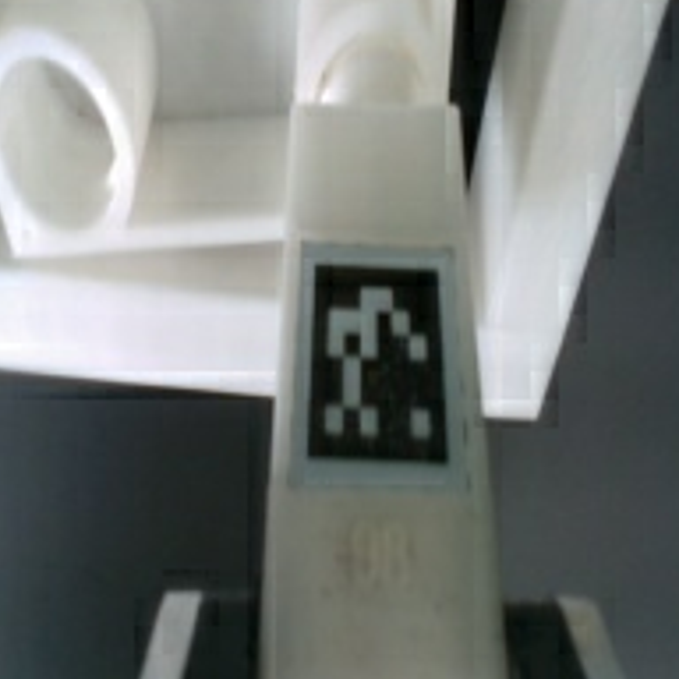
Query: Depth check: is the point at (553, 511) in front of the point at (252, 242) from the camera's point of view?
Result: Nope.
Query: Depth check: is the point at (76, 539) in front of the point at (129, 86) from the camera's point of view?
Result: Nope.
Query: Depth check: is the point at (638, 164) in front of the point at (436, 83) from the camera's point of view?
Result: Nope.
Query: Using depth, how far is the point at (436, 83) from the point at (553, 511)? Round it.
Result: About 5 inches.
Query: Range to the point at (146, 100)? Round it.
Result: About 5 inches.
